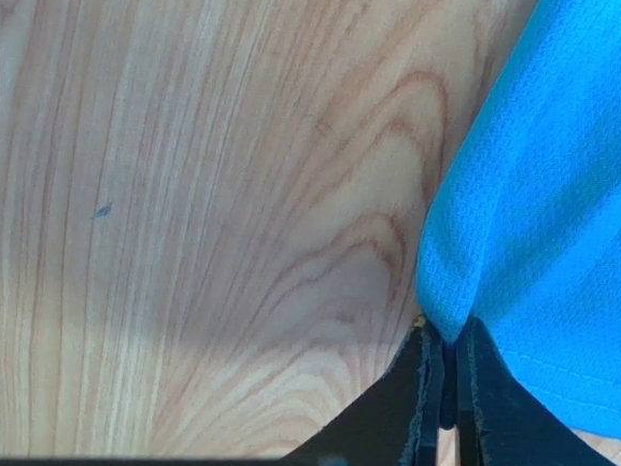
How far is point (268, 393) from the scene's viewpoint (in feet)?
0.539

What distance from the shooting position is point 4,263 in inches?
5.69

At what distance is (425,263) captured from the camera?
135mm

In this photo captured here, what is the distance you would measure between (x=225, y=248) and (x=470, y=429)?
69mm

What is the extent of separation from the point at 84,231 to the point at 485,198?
74mm

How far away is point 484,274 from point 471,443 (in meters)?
0.063

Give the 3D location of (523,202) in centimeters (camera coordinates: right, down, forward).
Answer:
(4.1, -0.6, 12.9)

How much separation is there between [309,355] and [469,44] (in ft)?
0.254

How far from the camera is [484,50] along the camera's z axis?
113 mm

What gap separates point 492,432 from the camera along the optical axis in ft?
0.271

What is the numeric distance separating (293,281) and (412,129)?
41 mm

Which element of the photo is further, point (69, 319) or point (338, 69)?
point (69, 319)

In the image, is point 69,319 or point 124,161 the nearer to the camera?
point 124,161

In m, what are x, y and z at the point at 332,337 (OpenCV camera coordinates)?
(0.005, 0.023, 0.153)

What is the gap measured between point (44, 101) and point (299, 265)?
2.04 inches

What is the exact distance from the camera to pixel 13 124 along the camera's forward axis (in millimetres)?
127

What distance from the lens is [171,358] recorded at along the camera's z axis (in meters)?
0.159

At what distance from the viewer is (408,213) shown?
133 millimetres

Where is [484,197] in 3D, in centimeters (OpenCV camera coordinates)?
(3.2, -0.7, 12.5)

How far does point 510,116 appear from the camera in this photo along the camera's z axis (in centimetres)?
11.6
